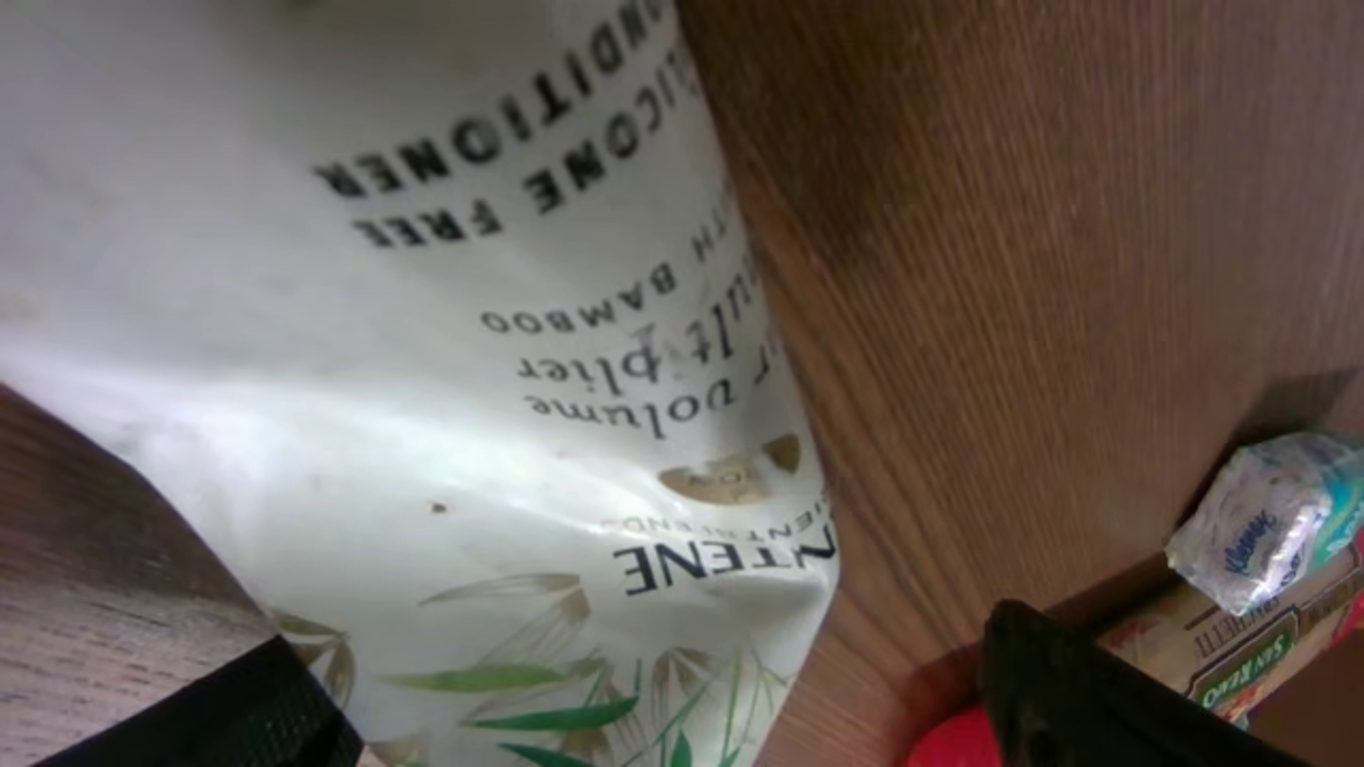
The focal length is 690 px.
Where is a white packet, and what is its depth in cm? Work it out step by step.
Position in the image: (1271, 525)
Opposite edges: (1213, 598), (1337, 439)
Span in pixels = √((1337 - 1213)² + (598 - 439)²) = 202 px
Physical span ≈ 6.9 cm
Depth = focal length × physical span / span in pixels = 690 × 6.9 / 202 = 23.6 cm
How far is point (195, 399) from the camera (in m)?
0.067
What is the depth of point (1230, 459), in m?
0.239
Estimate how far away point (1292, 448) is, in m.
0.227
